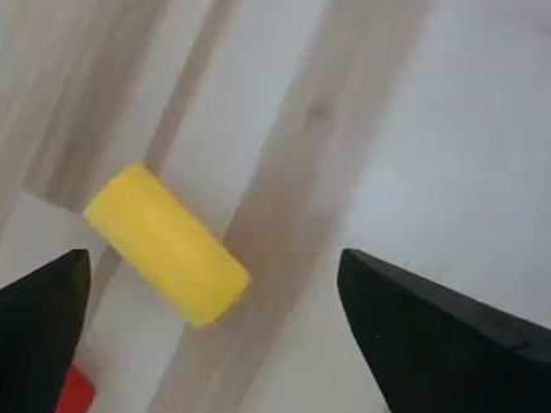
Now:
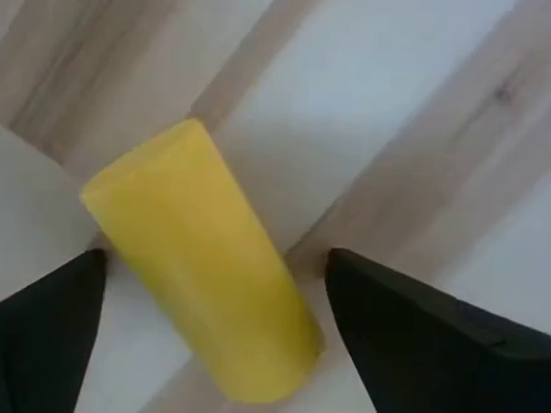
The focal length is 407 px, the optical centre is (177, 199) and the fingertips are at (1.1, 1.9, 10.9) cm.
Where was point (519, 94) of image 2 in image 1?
[328, 108]
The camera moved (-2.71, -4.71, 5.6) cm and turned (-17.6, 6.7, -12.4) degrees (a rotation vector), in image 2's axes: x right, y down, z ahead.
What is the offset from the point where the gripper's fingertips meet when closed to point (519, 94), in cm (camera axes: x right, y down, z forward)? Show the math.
Same point in image 1: (328, 108)
Lens distortion: small
With the camera's turn undone = (328, 108) rotated by (17.6, -6.7, 12.4) degrees = (320, 4)
Shift in x = 320 - 519 = -199 px
Pixels from centre = 320 - 177 = 143 px
Depth = (focal length * move right - pixels from centre * move ahead) / shift = (407 * (-2.71) - 143 * 5.6) / (-199) = (-1102.97 - 800.8) / (-199) = -1903.77 / (-199) = 9.6 cm
Right of the camera = (x - centre x) * depth / focal length = (519 - 177) * 9.6 / 407 = 8.1 cm
Down from the camera = (y - centre y) * depth / focal length = (94 - 199) * 9.6 / 407 = -2.5 cm
From the fingertips = (right, down, depth) - fingertips = (8.1, -2.5, 9.6) - (1.1, 1.9, 10.9) = (7.0, -4.4, -1.3) cm
Would the fingertips close on that exact spot? no
